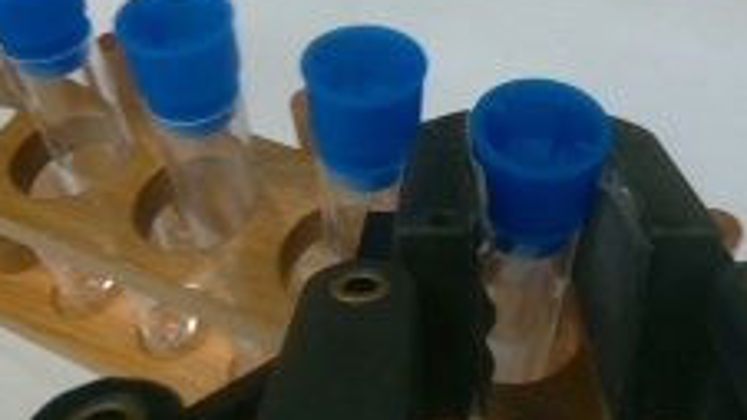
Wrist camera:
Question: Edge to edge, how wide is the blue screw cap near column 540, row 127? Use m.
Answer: 0.013 meters

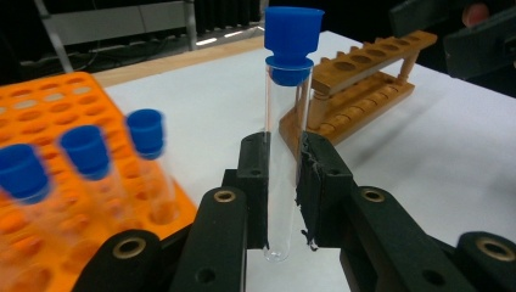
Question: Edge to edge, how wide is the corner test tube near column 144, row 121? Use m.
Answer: 0.014 meters

